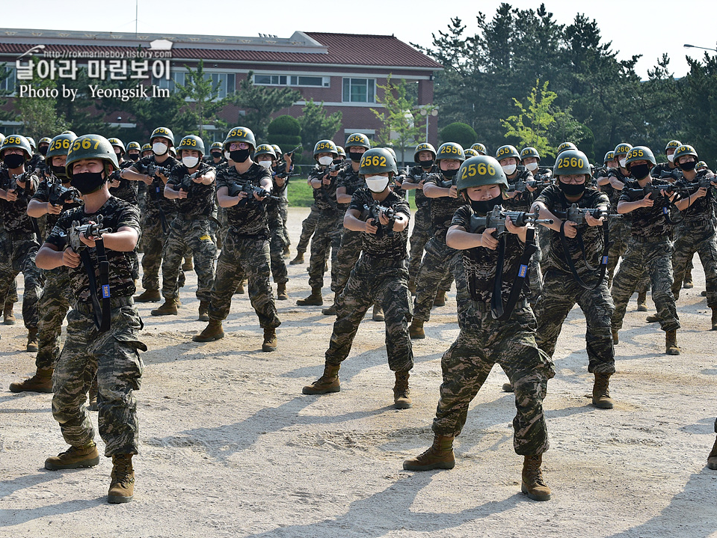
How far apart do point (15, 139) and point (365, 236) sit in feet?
15.6

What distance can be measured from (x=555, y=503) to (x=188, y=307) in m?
8.88

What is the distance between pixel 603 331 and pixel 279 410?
10.7 ft

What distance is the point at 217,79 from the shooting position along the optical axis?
52.9 meters

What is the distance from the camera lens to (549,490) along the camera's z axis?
20.0 feet

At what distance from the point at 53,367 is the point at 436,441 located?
4.12 m

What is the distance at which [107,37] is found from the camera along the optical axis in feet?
178

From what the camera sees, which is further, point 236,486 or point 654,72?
point 654,72

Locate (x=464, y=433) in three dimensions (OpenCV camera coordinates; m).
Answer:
(0.95, 1.47, 7.62)

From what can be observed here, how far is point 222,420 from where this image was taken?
793cm

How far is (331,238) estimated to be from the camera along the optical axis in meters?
14.6

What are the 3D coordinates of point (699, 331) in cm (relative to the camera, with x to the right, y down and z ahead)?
(506, 92, 1270)

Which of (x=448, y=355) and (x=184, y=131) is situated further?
(x=184, y=131)

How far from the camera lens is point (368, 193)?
28.5 feet

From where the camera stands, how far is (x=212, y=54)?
2076 inches

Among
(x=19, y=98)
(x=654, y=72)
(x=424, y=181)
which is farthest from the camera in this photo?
(x=654, y=72)

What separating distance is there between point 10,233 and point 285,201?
337 inches

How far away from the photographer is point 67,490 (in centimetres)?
597

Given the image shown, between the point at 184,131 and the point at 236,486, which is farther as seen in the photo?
the point at 184,131

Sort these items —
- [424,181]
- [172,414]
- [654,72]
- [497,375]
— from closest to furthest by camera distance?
[172,414]
[497,375]
[424,181]
[654,72]

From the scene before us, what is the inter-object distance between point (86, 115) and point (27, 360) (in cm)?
3785

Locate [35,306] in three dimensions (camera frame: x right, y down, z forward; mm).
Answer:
(-3658, 423, 9606)

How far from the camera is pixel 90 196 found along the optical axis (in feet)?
20.0
